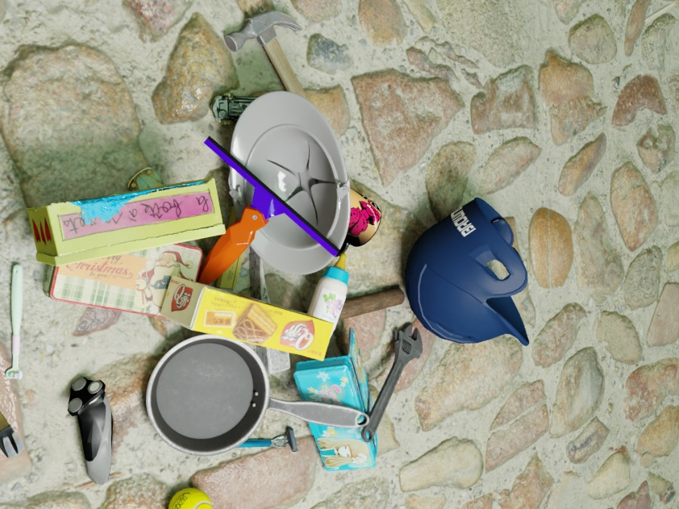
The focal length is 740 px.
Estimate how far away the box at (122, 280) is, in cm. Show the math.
Edge pixels: (44, 290), (202, 260)
Actual size ≈ 22.6 cm
Size in pixels = √((202 - 44)² + (290 - 260)²) = 161 px
Depth = focal length · actual size / size in pixels = 740 · 22.6 / 161 = 103.9 cm
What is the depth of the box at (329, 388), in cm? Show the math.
Edge pixels: (352, 328), (327, 470)
Actual size ≈ 24.8 cm
Size in pixels = √((352 - 327)² + (470 - 328)²) = 144 px
Depth = focal length · actual size / size in pixels = 740 · 24.8 / 144 = 127.4 cm
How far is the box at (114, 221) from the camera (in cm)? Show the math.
Edge pixels: (33, 239), (219, 204)
Actual size ≈ 24.3 cm
Size in pixels = √((219 - 33)² + (239 - 204)²) = 189 px
Depth = focal length · actual size / size in pixels = 740 · 24.3 / 189 = 95.1 cm
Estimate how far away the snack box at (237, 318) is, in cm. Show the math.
Edge pixels: (163, 298), (328, 347)
Actual size ≈ 25.0 cm
Size in pixels = √((328 - 163)² + (347 - 298)²) = 172 px
Depth = focal length · actual size / size in pixels = 740 · 25.0 / 172 = 107.6 cm
